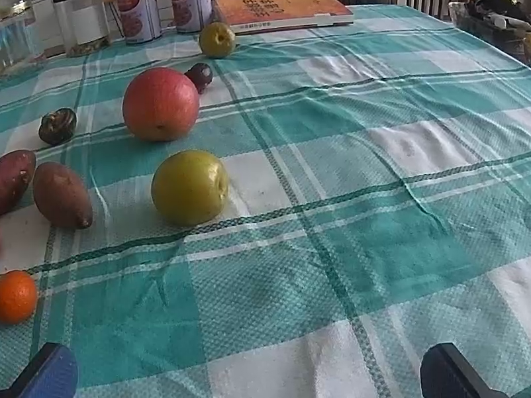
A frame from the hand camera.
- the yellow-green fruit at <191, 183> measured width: 5.0 centimetres
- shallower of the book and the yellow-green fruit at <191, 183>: the yellow-green fruit
